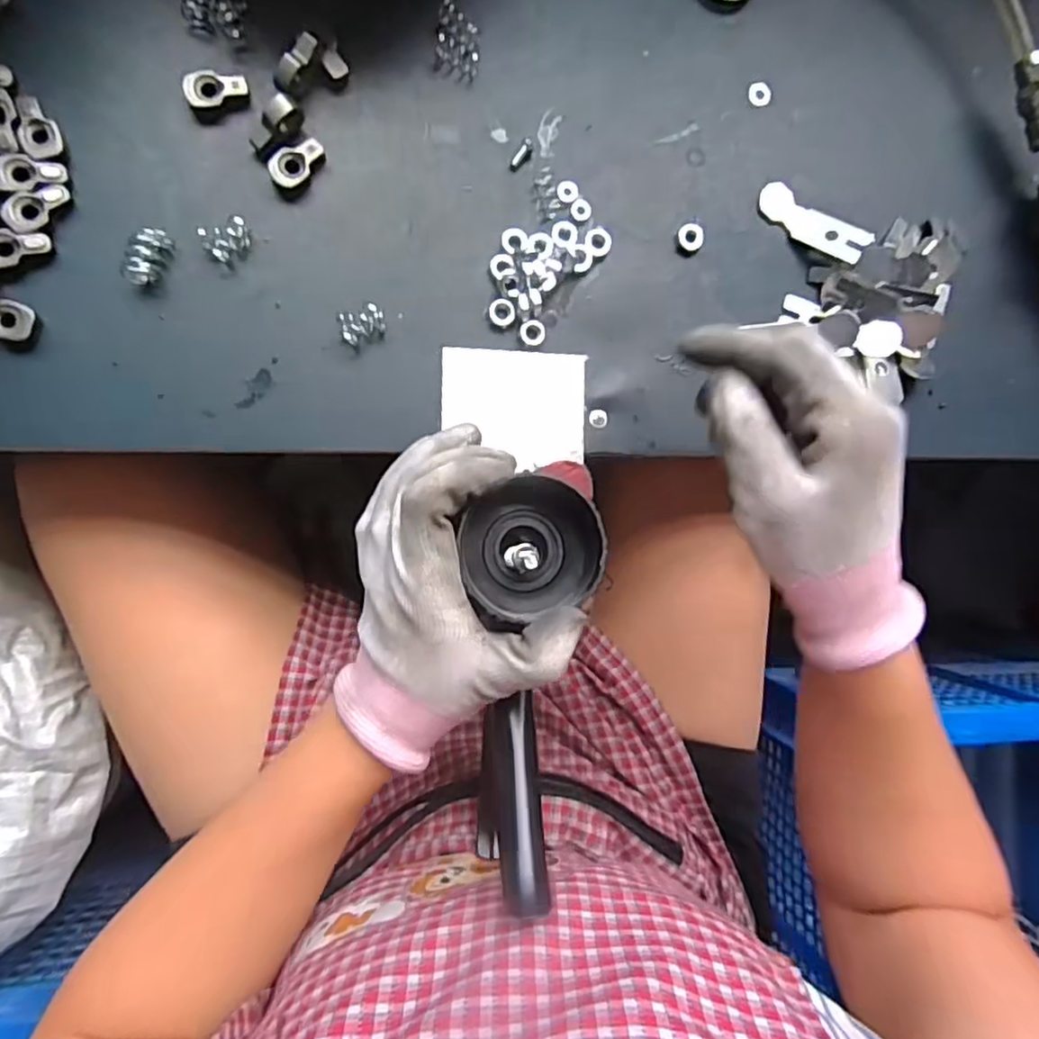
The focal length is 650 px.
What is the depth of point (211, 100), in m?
0.312
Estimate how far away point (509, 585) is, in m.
0.256
